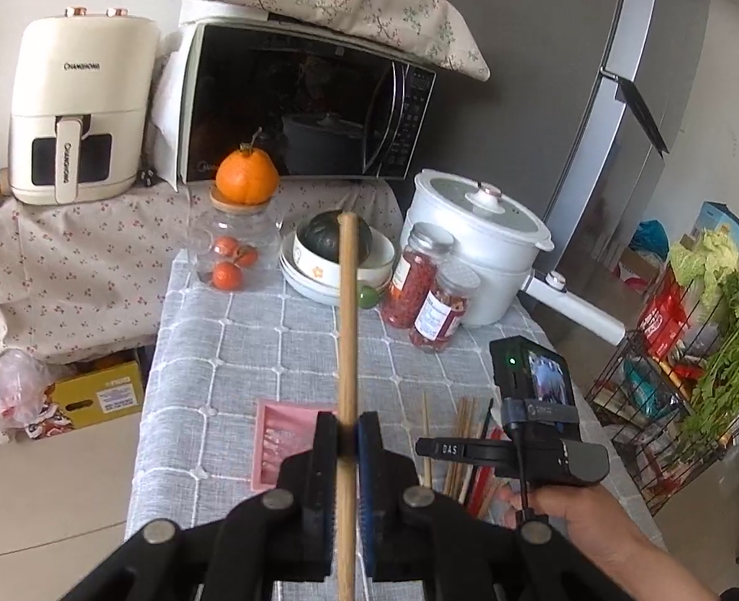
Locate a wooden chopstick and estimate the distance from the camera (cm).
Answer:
[346,334], 13.8 cm

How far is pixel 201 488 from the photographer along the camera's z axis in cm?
27.6

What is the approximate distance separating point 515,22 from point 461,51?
0.731 ft

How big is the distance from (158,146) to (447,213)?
1.479ft

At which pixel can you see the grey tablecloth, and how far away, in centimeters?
(238, 372), 39.3 centimeters

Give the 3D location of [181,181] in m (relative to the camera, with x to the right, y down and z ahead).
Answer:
(-0.272, -0.179, 0.492)

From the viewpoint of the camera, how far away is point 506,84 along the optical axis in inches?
27.31

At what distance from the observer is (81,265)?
0.461 meters

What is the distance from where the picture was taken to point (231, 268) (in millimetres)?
492

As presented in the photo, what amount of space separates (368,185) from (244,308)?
1.328 ft

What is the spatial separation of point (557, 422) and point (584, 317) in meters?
0.370

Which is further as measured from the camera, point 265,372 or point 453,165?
point 453,165

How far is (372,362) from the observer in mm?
468

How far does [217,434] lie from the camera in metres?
0.324

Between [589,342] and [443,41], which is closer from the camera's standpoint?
[443,41]

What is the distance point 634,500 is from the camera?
368mm

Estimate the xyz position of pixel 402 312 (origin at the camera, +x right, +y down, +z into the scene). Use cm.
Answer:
(4.6, 1.7, 52.6)

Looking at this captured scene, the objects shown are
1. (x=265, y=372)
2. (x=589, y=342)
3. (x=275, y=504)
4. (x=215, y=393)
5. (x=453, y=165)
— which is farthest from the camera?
(x=589, y=342)

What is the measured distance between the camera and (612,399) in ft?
1.975
